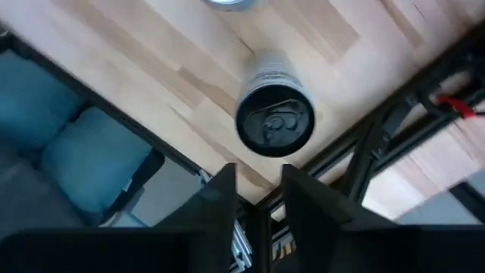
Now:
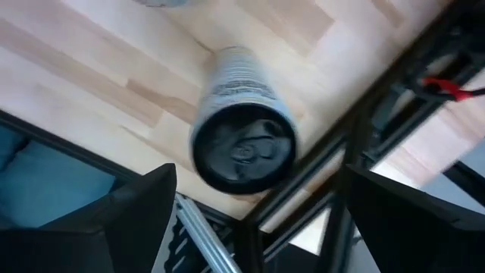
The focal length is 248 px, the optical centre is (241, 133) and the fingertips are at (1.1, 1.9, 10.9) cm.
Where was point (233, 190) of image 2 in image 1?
[261, 153]
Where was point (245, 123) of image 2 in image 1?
[278, 100]
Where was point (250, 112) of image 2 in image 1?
[282, 93]
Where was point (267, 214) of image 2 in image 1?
[277, 202]
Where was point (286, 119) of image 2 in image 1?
[309, 101]
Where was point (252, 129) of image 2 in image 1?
[282, 105]
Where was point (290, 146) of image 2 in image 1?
[309, 123]
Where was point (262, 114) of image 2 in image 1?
[291, 95]
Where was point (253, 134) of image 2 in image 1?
[282, 109]
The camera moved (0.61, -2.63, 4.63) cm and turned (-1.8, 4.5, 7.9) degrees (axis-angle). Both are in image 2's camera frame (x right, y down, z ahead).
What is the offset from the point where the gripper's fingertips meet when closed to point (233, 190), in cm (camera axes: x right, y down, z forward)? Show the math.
Match in image 1: (261, 153)
Lens distortion: small
With the camera's turn undone = (261, 153) rotated by (1.8, -4.5, -7.9) degrees = (244, 144)
Parallax in y = 144 - 190 = -46 px
Pixels from centre = 144 - 133 = 11 px
Depth = (focal length * move down - pixels from centre * move ahead) / parallax = (248 * (-2.63) - 11 * 4.63) / (-46) = (-652.24 - 50.93) / (-46) = -703.17 / (-46) = 15.3 cm
Right of the camera = (x - centre x) * depth / focal length = (233 - 241) * 15.3 / 248 = -0.5 cm
Down from the camera = (y - centre y) * depth / focal length = (190 - 133) * 15.3 / 248 = 3.5 cm
From the fingertips = (right, down, depth) - fingertips = (-0.5, 3.5, 15.3) - (1.1, 1.9, 10.9) = (-1.6, 1.6, 4.4) cm
Between the fingers? no
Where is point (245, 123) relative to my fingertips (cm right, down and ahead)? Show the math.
Match in image 1: (278, 100)
Lens distortion: small
With the camera's turn undone = (278, 100) rotated by (1.8, -4.5, -7.9) degrees = (253, 89)
Parallax in y = 89 - 123 = -34 px
Pixels from centre = 89 - 133 = -44 px
Depth = (focal length * move down - pixels from centre * move ahead) / parallax = (248 * (-2.63) - (-44) * 4.63) / (-34) = (-652.24 - (-203.72)) / (-34) = -448.52 / (-34) = 13.2 cm
Right of the camera = (x - centre x) * depth / focal length = (245 - 241) * 13.2 / 248 = 0.2 cm
Down from the camera = (y - centre y) * depth / focal length = (123 - 133) * 13.2 / 248 = -0.5 cm
From the fingertips = (right, down, depth) - fingertips = (0.2, -0.5, 13.2) - (1.1, 1.9, 10.9) = (-0.9, -2.4, 2.3) cm
Between the fingers? no
